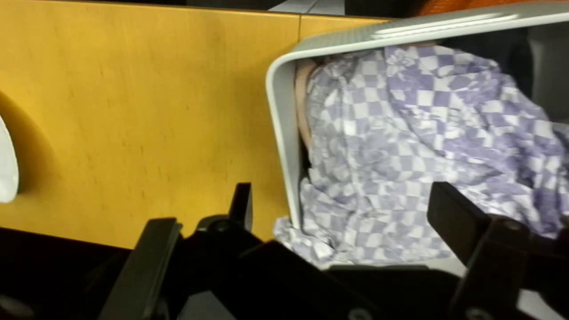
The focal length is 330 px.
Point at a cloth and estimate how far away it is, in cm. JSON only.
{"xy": [423, 118], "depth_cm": 32.6}
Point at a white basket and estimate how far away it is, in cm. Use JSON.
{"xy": [542, 14], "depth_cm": 23.3}
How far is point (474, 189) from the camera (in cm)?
33.6
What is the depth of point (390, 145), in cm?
32.6
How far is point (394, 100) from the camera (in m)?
0.325
